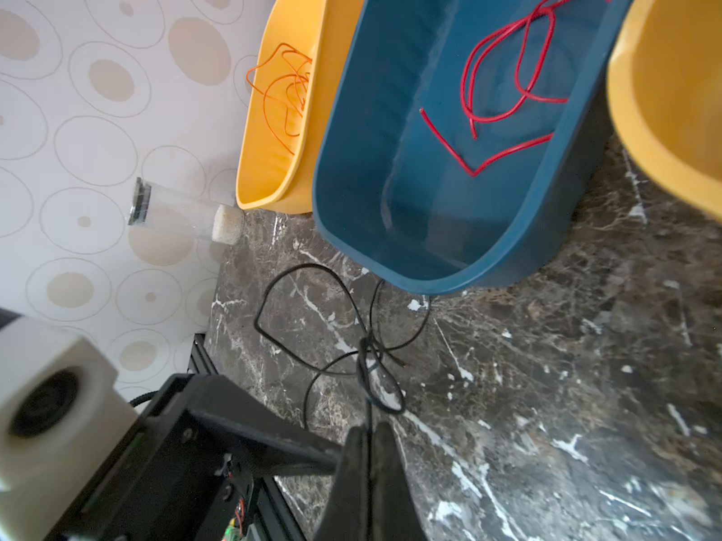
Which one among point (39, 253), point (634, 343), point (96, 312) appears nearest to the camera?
point (634, 343)

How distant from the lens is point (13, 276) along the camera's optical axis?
491 millimetres

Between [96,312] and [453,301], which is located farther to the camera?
[96,312]

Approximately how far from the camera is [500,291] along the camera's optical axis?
168mm

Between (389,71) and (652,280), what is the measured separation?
0.648 ft

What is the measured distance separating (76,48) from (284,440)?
66.5 cm

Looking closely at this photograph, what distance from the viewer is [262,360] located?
0.393 m

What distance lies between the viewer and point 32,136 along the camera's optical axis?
0.474 m

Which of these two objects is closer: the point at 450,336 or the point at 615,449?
the point at 615,449

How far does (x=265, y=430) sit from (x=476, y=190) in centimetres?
17.0

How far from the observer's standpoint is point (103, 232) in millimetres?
543

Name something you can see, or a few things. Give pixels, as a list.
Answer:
- loose black cable [363, 370]

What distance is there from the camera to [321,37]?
250mm

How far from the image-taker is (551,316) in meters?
0.147

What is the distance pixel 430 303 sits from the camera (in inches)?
8.05

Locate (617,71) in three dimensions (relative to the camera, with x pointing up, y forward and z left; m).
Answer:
(0.054, 0.085, -0.075)

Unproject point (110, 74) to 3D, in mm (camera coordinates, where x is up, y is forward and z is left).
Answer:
(303, 512, 411)

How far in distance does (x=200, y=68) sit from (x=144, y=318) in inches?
18.15
